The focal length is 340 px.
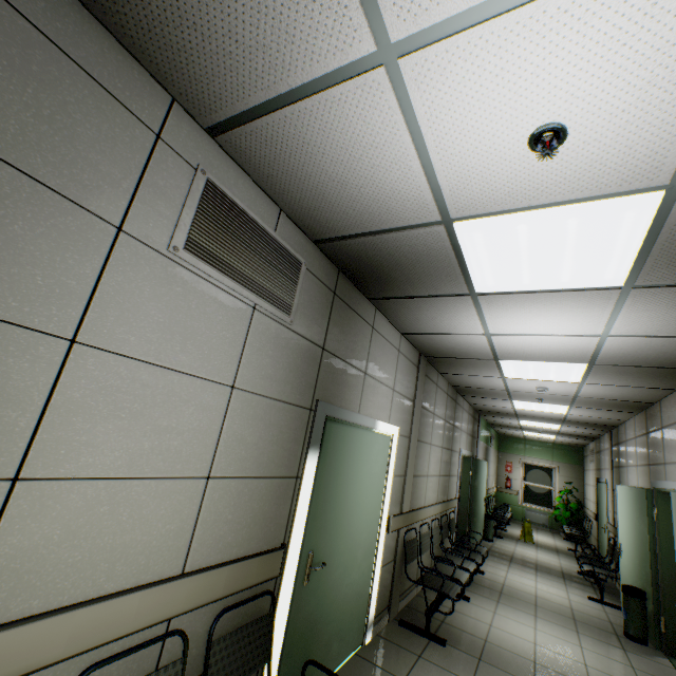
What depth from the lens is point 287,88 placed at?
142 centimetres

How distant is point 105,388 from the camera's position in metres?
1.36

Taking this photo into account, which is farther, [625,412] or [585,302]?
[625,412]

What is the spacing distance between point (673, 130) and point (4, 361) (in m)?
2.53

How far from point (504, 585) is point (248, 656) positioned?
5.89m

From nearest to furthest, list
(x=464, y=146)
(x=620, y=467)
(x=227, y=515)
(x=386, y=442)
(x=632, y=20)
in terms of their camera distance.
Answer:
(x=632, y=20)
(x=464, y=146)
(x=227, y=515)
(x=386, y=442)
(x=620, y=467)

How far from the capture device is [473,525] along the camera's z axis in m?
8.59

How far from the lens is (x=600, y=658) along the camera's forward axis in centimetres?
408

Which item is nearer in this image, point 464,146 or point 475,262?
point 464,146

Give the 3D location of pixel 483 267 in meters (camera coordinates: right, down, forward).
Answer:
(1.05, -0.51, 2.43)

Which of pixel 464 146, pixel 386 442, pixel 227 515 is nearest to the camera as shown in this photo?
pixel 464 146

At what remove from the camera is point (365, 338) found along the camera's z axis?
3.38 m

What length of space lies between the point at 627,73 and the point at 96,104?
1925 mm

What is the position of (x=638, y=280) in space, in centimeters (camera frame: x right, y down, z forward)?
(199, -38, 224)

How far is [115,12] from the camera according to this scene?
1.26m

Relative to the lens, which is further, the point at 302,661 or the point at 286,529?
the point at 302,661

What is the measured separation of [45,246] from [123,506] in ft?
3.49

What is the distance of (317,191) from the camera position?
199cm

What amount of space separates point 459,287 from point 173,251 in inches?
84.4

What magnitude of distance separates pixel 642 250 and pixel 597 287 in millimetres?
487

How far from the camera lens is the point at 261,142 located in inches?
67.5

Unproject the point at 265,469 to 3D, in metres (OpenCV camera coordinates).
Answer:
(-0.46, 0.84, 2.17)

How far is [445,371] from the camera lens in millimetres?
5590
